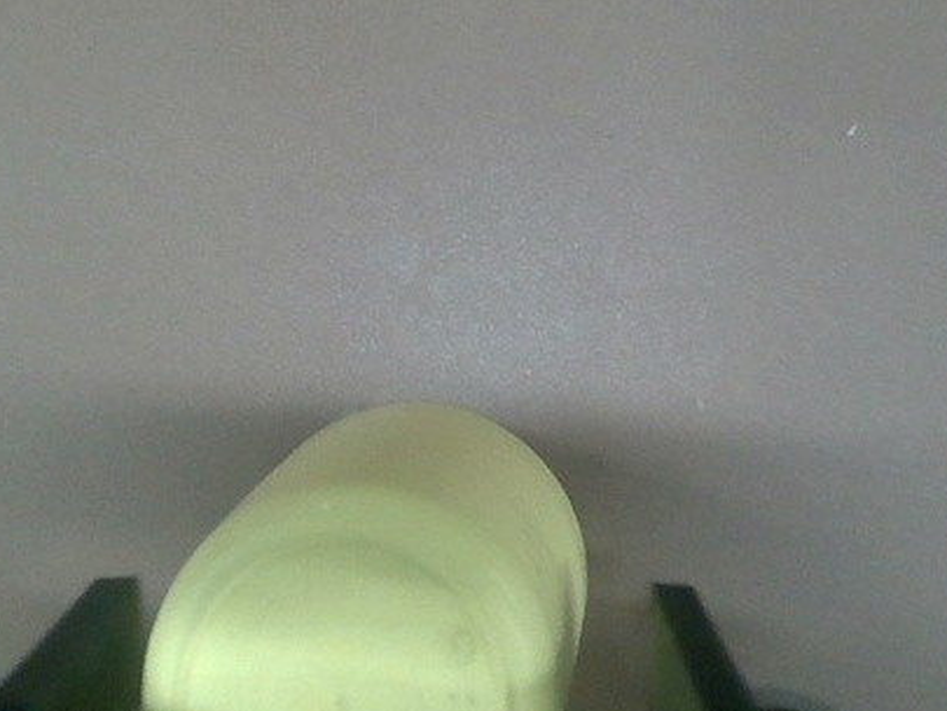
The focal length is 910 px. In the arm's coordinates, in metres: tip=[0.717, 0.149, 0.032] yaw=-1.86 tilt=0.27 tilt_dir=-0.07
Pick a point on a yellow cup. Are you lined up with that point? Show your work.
Yellow cup: pixel (370, 642)
Going straight down, the gripper lands at: (404, 611)
Offset right in the picture ≈ 0.001 m
Offset up in the picture ≈ 0.006 m, ignoring height (the point only appears below the landing spot because of the viewpoint)
Picture right, in the arm's axes = (cos(yaw), sin(yaw)) = (cos(-1.86), sin(-1.86)) = (-0.285, -0.958)
Picture up, in the arm's axes = (-sin(yaw), cos(yaw)) = (0.958, -0.285)
Move = offset right · picture right + offset up · picture up = 0.001 · (-0.285, -0.958) + 0.006 · (0.958, -0.285) = (0.005, -0.003) m
New position = tip + move = (0.717, 0.149) + (0.005, -0.003) = (0.722, 0.146) m
Length of the move = √(0.005² + (-0.003)²) = 0.006 m
Lined up (within 0.02 m)? 0.006 < 0.02, so yes
